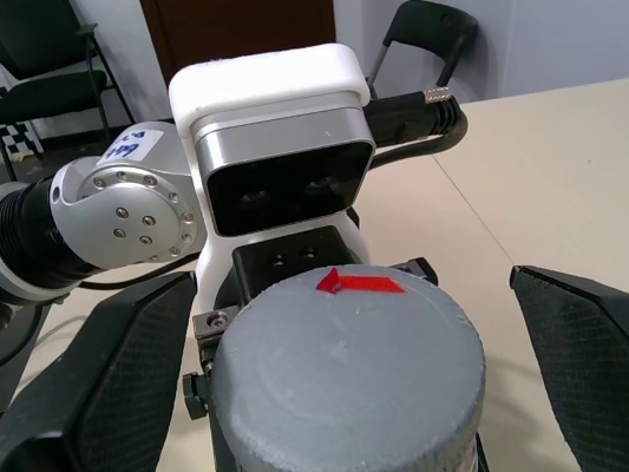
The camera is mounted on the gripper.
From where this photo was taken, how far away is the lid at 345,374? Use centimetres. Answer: Its depth is about 7 centimetres.
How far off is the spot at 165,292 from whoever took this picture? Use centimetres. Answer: The spot at 165,292 sits about 8 centimetres away.
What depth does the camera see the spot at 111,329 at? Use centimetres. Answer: It's 7 centimetres away.
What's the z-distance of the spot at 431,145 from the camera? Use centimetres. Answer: 15 centimetres from the camera.
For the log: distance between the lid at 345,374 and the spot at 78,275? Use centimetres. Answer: 20 centimetres
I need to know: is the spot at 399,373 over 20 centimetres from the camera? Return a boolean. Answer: False
